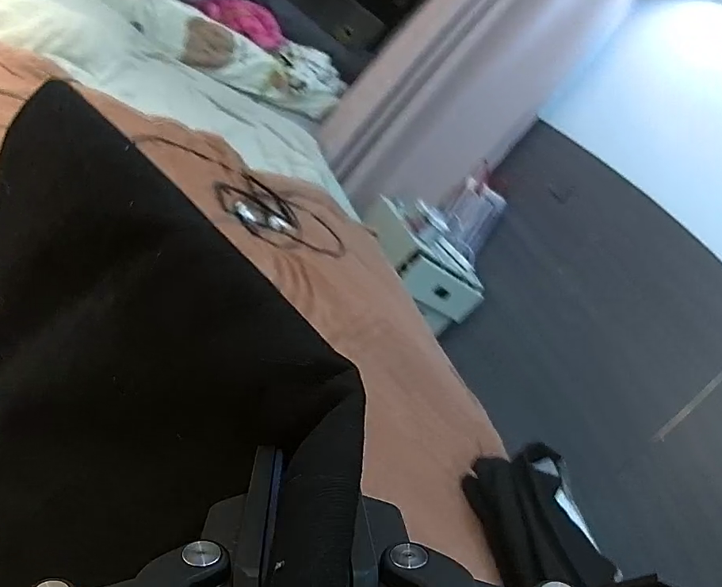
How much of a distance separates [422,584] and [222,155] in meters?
0.94

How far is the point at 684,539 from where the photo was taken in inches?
42.46

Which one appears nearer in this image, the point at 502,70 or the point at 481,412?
the point at 481,412

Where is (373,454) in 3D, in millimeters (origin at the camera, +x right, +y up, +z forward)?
(18, -194, 571)

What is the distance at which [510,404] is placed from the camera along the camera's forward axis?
1670 millimetres

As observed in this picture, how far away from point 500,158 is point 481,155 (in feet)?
0.46

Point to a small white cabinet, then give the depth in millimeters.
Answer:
(436, 274), 1764 millimeters

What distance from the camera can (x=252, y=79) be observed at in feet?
5.17

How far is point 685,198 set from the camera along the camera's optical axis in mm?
1440

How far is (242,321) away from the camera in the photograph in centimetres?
12.5

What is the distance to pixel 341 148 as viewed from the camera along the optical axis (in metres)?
1.73

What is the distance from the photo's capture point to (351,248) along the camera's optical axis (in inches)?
40.33

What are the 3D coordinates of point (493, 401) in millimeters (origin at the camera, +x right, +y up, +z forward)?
(493, -388, 1721)

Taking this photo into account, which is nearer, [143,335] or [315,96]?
[143,335]

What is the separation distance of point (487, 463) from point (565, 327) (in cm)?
112.4

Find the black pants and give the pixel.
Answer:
(107, 322)

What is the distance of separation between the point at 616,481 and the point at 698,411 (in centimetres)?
34.4

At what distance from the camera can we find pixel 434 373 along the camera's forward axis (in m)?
0.87

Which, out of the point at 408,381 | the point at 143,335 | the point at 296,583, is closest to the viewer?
the point at 296,583
